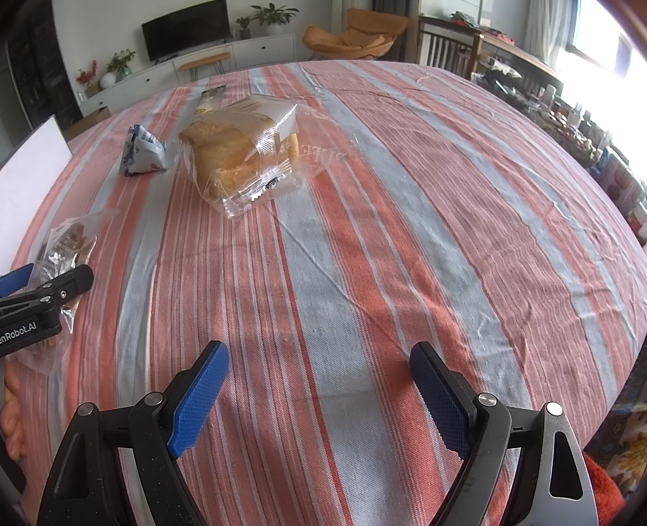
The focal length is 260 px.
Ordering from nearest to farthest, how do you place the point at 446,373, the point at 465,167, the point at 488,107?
the point at 446,373 → the point at 465,167 → the point at 488,107

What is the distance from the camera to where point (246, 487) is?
0.077 meters

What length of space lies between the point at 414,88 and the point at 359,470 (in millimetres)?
480

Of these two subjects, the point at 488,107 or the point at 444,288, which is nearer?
the point at 444,288

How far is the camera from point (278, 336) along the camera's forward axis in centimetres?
11.9

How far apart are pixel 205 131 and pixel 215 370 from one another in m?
0.150

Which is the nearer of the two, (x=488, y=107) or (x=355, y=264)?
(x=355, y=264)

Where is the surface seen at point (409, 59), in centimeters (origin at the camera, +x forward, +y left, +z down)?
(169.1, -75.6, -177.8)

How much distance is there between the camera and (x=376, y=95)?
1.011 ft

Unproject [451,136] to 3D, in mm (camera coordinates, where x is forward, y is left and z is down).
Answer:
(245, -142, -143)

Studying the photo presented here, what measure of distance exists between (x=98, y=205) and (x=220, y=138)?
0.526 ft

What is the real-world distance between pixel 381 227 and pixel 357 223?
1.5 centimetres

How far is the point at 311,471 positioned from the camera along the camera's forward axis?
0.084 m

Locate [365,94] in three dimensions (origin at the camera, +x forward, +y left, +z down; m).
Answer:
(0.307, -0.059, -0.232)

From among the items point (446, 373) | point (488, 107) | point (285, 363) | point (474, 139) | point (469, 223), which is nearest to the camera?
point (446, 373)

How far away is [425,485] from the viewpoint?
7.7cm

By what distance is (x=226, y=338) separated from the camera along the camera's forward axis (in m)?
0.118

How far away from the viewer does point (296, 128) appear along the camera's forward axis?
6.63 inches

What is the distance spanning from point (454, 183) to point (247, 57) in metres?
2.645

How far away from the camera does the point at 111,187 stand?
20.0 cm

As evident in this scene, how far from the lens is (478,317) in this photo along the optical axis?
12.4 centimetres

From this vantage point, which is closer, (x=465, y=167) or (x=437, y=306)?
(x=437, y=306)

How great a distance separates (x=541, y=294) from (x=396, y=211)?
0.118 m
